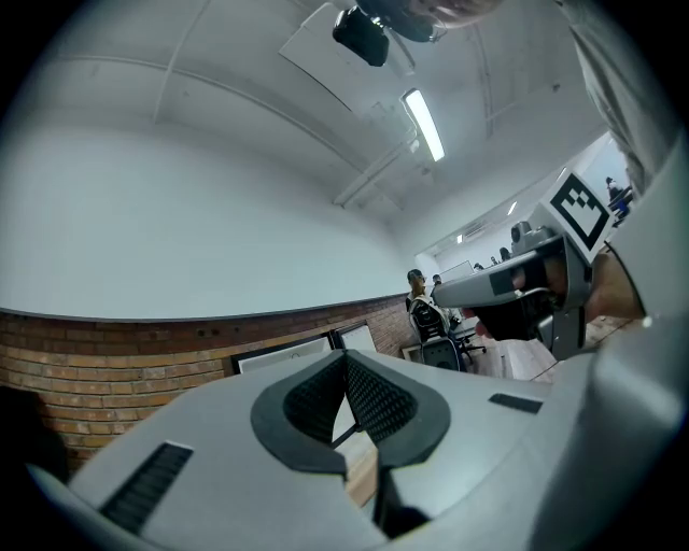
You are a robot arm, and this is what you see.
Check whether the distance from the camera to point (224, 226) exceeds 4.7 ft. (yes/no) no
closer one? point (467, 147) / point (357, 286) point (357, 286)
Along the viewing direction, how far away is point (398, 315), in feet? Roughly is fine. approximately 7 ft
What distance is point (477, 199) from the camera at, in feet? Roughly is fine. approximately 8 ft
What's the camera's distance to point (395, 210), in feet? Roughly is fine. approximately 10 ft
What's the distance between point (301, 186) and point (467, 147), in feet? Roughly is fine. approximately 10 ft
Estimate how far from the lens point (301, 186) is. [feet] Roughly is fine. approximately 5 ft
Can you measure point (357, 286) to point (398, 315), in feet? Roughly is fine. approximately 3 ft
